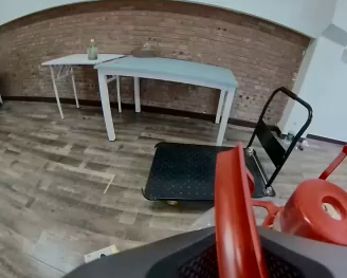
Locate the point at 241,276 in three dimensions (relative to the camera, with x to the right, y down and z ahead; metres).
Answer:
(0.024, 0.059, 0.050)

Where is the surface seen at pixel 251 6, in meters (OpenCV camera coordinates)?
(0.686, -1.423, 1.265)

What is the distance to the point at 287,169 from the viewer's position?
4.447ft

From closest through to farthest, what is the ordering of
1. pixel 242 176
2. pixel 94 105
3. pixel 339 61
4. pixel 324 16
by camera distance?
1. pixel 242 176
2. pixel 324 16
3. pixel 339 61
4. pixel 94 105

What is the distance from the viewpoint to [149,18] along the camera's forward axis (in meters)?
1.691

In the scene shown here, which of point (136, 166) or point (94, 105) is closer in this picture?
point (136, 166)

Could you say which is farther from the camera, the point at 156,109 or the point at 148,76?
the point at 156,109

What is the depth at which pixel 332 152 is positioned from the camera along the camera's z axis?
1.588m

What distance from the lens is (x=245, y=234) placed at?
6.0 cm

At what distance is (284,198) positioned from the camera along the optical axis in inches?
41.82

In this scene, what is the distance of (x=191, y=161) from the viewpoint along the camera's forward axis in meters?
1.227

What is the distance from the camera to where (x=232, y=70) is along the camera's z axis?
1779 mm

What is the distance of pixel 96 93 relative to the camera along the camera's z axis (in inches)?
91.96

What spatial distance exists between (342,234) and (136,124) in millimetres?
2070

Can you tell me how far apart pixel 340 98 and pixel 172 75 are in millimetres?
2405

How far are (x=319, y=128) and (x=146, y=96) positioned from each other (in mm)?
2655

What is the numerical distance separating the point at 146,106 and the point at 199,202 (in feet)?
5.203

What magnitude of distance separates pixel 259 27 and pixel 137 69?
4.664ft

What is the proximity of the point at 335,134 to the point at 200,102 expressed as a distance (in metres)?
2.368

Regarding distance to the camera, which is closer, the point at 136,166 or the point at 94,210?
the point at 94,210

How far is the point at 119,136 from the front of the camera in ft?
5.900

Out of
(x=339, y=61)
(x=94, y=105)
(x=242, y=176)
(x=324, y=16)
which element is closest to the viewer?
(x=242, y=176)

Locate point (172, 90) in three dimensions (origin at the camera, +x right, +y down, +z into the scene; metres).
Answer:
(-0.024, -0.629, 2.086)
